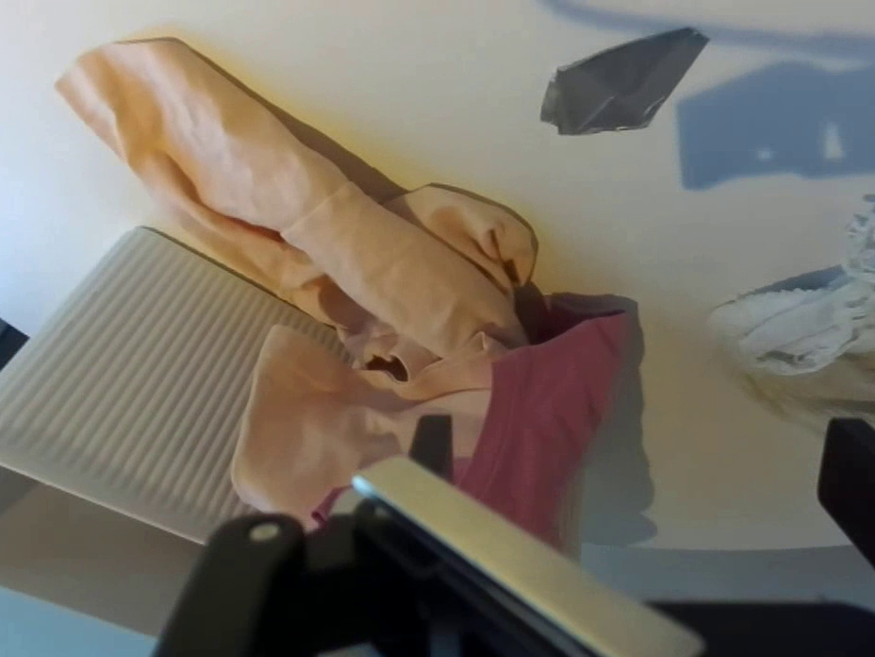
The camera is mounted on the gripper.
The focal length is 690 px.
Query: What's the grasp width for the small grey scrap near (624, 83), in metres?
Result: 0.037 metres
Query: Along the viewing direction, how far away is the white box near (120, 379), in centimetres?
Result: 36.6 centimetres
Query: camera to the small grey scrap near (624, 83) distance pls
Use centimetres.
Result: 28.7 centimetres
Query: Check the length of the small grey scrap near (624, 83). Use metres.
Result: 0.066 metres
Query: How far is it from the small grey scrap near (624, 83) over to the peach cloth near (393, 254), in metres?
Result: 0.129 metres
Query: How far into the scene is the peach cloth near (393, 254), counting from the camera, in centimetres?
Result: 32.8 centimetres
